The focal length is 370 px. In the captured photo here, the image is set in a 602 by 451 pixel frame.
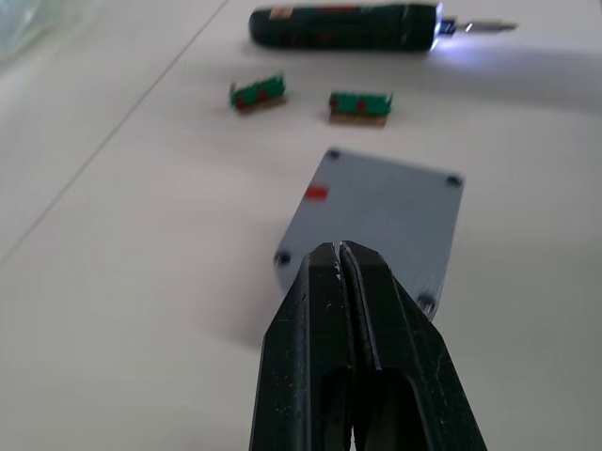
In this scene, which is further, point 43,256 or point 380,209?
point 43,256

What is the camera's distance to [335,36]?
1.111ft

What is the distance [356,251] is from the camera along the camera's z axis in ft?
0.27

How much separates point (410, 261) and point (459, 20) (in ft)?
1.08

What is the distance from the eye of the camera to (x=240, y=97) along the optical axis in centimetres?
30.7

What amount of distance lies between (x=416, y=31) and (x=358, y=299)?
32.6 centimetres

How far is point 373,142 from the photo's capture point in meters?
0.28

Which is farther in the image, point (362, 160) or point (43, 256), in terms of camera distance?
point (43, 256)

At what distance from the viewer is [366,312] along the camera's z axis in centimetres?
6.5

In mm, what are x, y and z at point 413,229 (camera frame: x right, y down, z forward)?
(49, 2, 160)

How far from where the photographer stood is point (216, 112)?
1.055ft

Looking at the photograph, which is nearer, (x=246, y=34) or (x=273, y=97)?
(x=273, y=97)

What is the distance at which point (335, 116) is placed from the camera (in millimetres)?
298

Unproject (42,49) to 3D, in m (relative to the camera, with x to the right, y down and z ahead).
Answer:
(-0.289, -0.197, 0.409)

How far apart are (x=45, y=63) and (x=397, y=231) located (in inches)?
16.94

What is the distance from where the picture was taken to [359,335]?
63mm

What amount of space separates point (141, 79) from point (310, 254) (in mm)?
356

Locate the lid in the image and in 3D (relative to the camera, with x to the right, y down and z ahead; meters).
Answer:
(391, 221), at (0.039, -0.002, 0.161)
